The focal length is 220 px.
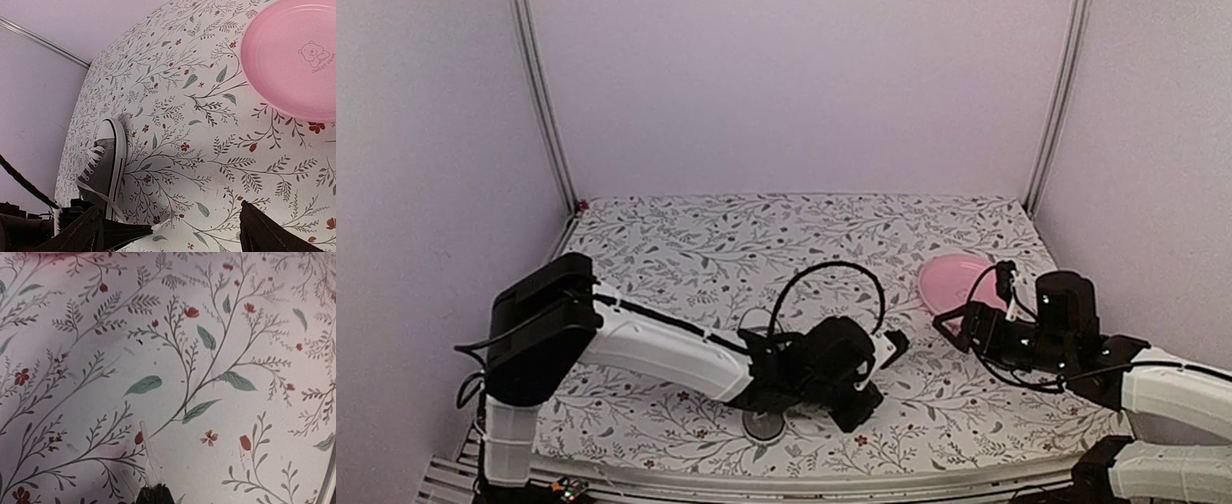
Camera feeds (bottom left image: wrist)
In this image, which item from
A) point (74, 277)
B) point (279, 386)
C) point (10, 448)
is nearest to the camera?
point (10, 448)

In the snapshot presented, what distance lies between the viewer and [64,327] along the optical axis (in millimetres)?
159

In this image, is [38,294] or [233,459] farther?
[38,294]

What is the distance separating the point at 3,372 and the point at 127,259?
0.155m

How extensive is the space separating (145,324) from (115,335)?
0.025 metres

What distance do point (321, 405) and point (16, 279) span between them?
12.47 inches

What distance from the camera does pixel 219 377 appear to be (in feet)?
0.505

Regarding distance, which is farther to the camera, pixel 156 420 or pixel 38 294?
pixel 38 294

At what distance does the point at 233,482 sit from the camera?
12.7 centimetres

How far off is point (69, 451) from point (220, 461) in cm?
9.7

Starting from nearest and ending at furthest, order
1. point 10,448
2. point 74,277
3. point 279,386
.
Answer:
1. point 10,448
2. point 279,386
3. point 74,277

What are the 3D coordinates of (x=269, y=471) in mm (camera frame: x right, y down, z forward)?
(70, 63, 131)

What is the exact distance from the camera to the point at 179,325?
168 millimetres

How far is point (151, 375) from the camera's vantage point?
0.492ft

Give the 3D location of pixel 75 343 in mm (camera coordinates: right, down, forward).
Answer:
(-69, -27, 154)

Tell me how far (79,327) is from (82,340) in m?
0.013

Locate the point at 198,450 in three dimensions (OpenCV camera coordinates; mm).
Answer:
(19, 46, 133)

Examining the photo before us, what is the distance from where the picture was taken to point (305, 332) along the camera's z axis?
18.2 centimetres

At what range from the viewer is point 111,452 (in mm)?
128

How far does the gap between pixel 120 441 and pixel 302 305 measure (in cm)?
21.6

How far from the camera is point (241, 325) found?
0.571ft

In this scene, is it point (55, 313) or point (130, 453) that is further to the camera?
point (55, 313)

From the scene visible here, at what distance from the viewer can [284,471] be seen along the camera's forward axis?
5.18 inches
